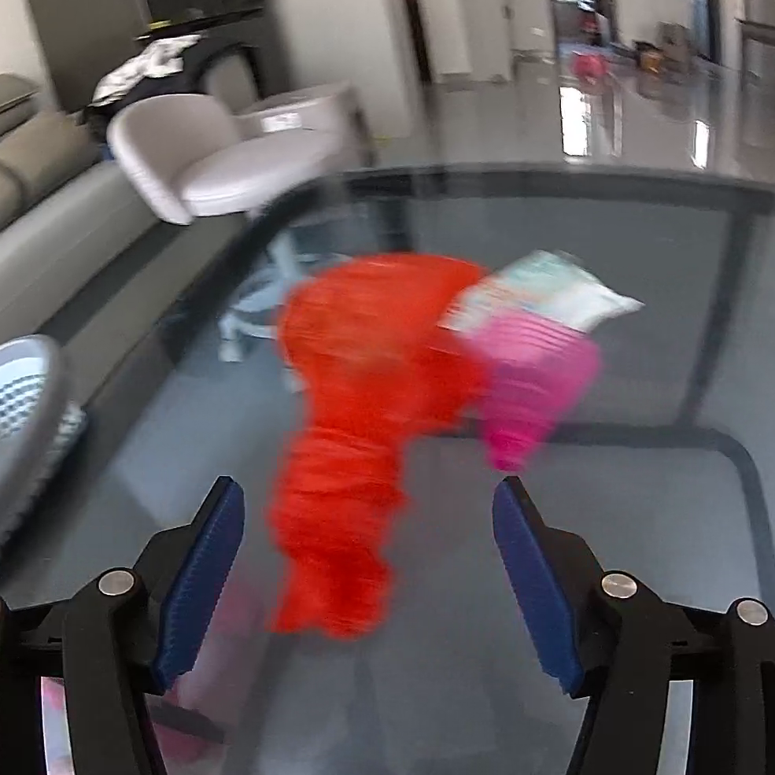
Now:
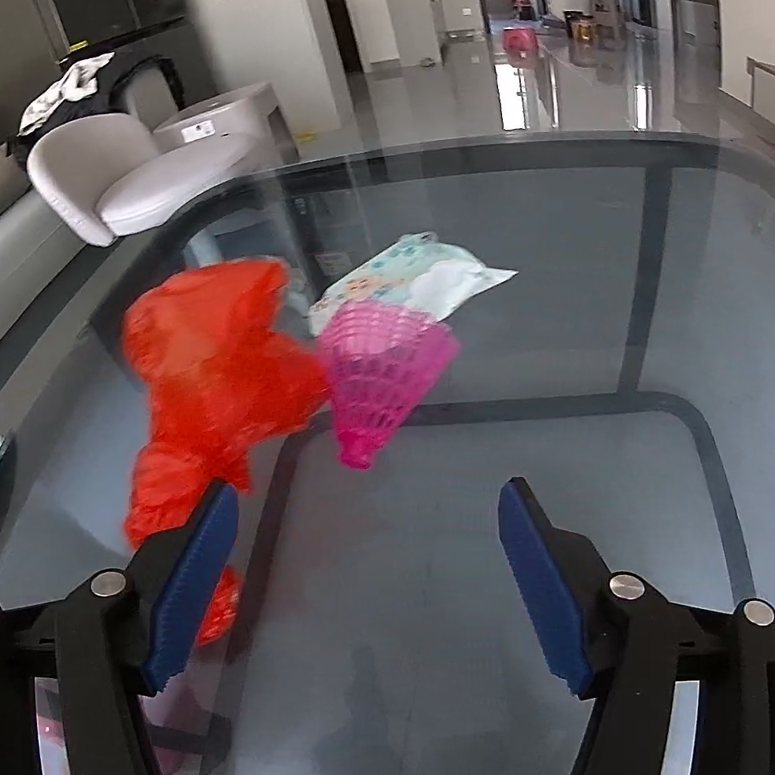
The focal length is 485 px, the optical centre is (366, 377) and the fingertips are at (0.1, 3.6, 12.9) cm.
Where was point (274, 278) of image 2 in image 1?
[462, 276]
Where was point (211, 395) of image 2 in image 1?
[393, 383]
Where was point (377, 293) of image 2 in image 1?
[523, 304]
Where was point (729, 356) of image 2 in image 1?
out of view
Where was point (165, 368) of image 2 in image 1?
[347, 351]
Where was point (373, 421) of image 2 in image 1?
[522, 426]
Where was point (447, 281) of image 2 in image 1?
[584, 301]
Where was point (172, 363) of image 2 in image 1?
[357, 347]
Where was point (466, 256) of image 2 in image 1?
[594, 280]
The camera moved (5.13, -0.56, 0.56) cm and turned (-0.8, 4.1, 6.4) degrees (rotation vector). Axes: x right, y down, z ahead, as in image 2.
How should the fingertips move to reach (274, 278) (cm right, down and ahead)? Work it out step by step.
Same point in image 1: (462, 276)
Lens distortion: small
Corrected for the turn = (462, 276) rotated by (0.8, -4.1, -6.4) degrees = (415, 262)
Disparity in x = 415 - 274 = 141 px
Pixels from centre = 415 - 366 = 49 px
Depth = (focal length × move right - pixels from centre × move ahead) / disparity = (485 × 5.13 - 49 × 0.56) / 141 = (2488.05 - 27.44) / 141 = 2460.61 / 141 = 17.5 cm
Right of the camera = (x - centre x) × depth / focal length = (274 - 366) × 17.5 / 485 = -3.3 cm
Down from the camera = (y - centre y) × depth / focal length = (278 - 377) × 17.5 / 485 = -3.6 cm
From the fingertips = (right, down, depth) - fingertips = (-3.3, -3.6, 17.5) - (0.1, 3.6, 12.9) = (-3.4, -7.2, 4.6) cm
Would the fingertips close on that exact spot? no
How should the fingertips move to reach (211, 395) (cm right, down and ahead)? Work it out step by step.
Same point in image 1: (393, 383)
Lens distortion: small
Corrected for the turn = (393, 383) rotated by (0.8, -4.1, -6.4) degrees = (358, 375)
Disparity in x = 358 - 211 = 147 px
Pixels from centre = 358 - 366 = -8 px
Depth = (focal length × move right - pixels from centre × move ahead) / disparity = (485 × 5.13 - (-8) × 0.56) / 147 = (2488.05 - (-4.48)) / 147 = 2492.53 / 147 = 17.0 cm
Right of the camera ≈ -5.6 cm
Down from the camera ≈ 0.7 cm
From the fingertips = (right, down, depth) - fingertips = (-5.6, 0.7, 17.0) - (0.1, 3.6, 12.9) = (-5.7, -2.9, 4.1) cm
Would the fingertips close on that exact spot? no
